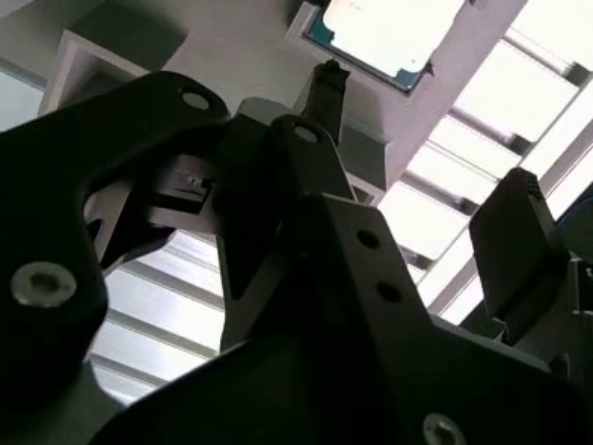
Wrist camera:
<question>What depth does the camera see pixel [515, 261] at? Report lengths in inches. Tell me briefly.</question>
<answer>Pixel [515, 261] has a depth from the camera of 5.1 inches.</answer>
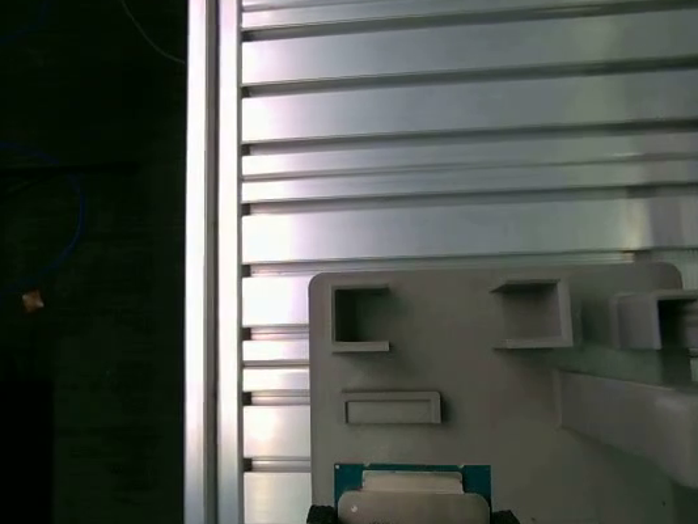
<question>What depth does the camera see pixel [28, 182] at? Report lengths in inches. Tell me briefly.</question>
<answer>Pixel [28, 182] has a depth from the camera of 50.4 inches.</answer>
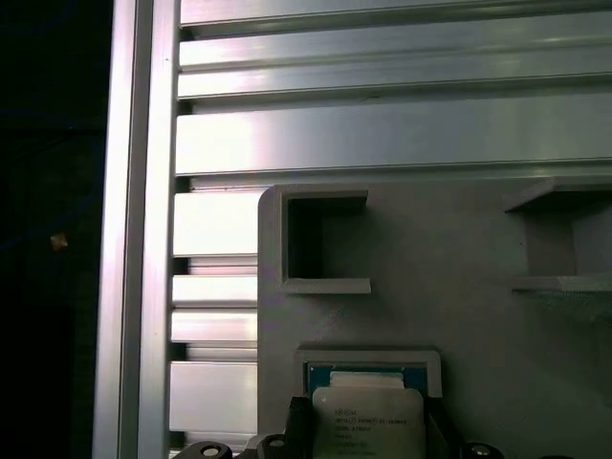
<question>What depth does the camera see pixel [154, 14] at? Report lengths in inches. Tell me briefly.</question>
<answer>Pixel [154, 14] has a depth from the camera of 7.3 inches.</answer>
